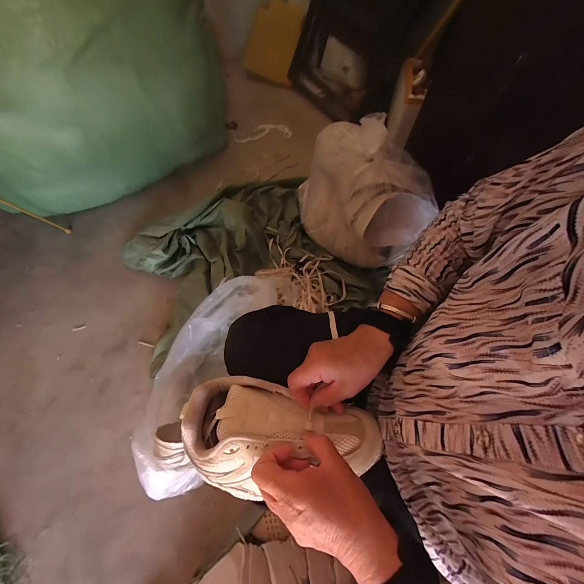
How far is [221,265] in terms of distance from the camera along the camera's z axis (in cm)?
83.2

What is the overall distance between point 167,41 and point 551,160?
106.0 centimetres

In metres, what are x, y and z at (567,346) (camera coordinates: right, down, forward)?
(0.160, 0.032, 0.148)

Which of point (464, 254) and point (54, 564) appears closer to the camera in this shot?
point (464, 254)

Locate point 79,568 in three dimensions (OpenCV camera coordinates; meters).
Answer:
(-0.468, 0.610, 0.565)

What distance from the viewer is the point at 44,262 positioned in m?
0.985

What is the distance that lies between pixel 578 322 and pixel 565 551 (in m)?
0.130

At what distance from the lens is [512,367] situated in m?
0.182

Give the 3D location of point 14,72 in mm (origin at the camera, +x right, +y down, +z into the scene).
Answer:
(-700, -555, 647)

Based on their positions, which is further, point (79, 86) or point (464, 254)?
point (79, 86)

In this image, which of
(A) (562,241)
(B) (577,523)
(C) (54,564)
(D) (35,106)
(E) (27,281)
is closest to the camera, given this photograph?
(B) (577,523)

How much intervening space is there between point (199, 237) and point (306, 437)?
79.4 cm

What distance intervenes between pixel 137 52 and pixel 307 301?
2.905 ft

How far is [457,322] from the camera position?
0.234 meters

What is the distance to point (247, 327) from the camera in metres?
0.408

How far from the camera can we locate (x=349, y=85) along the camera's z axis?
165.9 centimetres

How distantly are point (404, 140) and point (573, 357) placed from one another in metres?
1.361

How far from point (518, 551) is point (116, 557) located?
80.1 cm

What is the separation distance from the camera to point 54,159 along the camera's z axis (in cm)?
81.1

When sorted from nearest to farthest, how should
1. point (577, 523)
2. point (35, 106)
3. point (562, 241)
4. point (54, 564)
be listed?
point (577, 523)
point (562, 241)
point (54, 564)
point (35, 106)

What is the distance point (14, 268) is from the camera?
966mm

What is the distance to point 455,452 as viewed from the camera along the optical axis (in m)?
0.219

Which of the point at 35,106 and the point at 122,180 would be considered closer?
the point at 35,106
